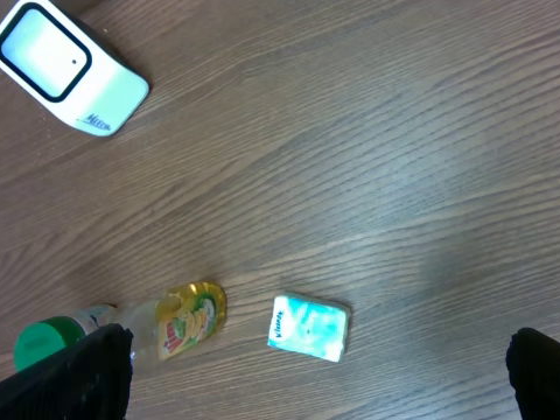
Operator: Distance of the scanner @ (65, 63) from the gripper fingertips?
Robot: 443 millimeters
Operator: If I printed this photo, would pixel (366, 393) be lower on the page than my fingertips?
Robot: yes
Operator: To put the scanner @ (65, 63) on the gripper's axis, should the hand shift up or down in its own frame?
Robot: up
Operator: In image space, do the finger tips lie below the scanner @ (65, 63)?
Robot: yes
